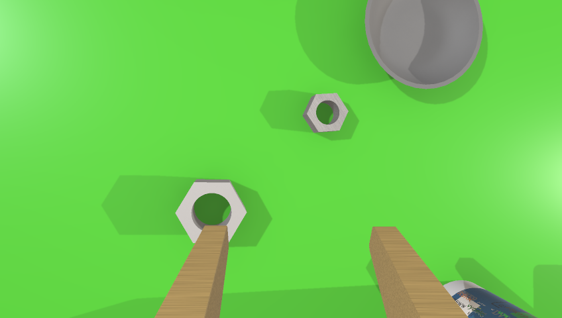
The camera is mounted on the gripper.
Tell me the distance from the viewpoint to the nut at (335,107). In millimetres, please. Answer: 239 millimetres
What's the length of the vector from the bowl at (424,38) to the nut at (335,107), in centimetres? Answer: 8.8 centimetres
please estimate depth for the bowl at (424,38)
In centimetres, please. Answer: 25.3 centimetres
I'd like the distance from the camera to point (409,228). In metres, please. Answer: 0.261 metres
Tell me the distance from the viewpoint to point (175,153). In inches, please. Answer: 9.1 inches
